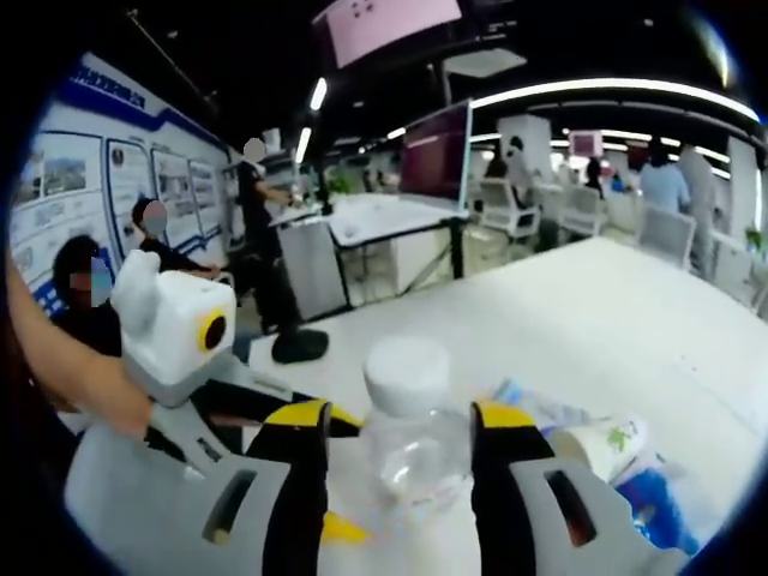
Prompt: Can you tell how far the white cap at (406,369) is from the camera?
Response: It's about 0.088 m away.

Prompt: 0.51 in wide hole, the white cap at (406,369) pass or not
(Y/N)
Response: N

